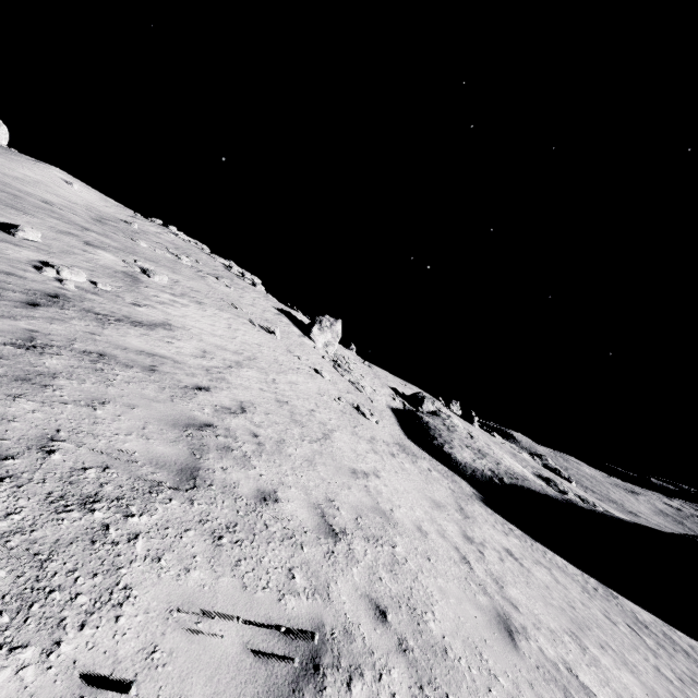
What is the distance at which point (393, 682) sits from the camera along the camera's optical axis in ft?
10.1

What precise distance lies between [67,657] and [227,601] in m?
1.18

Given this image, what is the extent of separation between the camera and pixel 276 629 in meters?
2.80

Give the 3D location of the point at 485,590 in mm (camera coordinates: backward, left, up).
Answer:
(-6371, -2499, -4410)

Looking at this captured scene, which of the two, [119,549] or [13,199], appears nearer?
[119,549]

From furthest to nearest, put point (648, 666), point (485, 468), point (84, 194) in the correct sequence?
point (84, 194), point (485, 468), point (648, 666)

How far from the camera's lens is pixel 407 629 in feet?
12.8

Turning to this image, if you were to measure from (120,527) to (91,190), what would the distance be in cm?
4252

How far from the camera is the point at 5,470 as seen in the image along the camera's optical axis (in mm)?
2938

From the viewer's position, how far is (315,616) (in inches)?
131

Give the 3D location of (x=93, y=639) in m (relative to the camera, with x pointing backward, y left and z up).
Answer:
(-2.12, 1.55, -1.77)

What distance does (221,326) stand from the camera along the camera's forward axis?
17.2 m

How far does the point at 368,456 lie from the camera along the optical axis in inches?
452

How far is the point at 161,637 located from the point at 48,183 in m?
35.6

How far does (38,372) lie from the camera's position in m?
4.85

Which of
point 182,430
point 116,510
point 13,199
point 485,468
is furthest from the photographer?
point 485,468

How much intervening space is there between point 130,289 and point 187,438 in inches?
444

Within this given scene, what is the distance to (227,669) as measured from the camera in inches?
94.5

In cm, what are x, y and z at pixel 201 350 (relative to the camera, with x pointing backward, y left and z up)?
(-1196, 506, -6)

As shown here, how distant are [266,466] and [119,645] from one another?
3852 mm

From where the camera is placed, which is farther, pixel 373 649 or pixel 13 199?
pixel 13 199

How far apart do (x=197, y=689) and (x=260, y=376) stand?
11417mm

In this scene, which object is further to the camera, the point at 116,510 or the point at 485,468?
the point at 485,468
